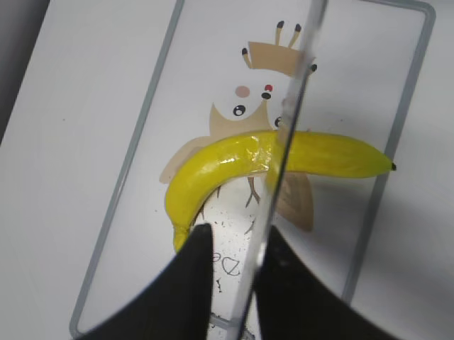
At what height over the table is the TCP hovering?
About 7.4 inches.
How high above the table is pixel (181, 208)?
About 1.3 inches.
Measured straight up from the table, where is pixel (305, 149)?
About 1.2 inches.
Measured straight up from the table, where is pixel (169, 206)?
About 1.3 inches.
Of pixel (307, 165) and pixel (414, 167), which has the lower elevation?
Pixel (414, 167).
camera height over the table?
About 12.0 inches.
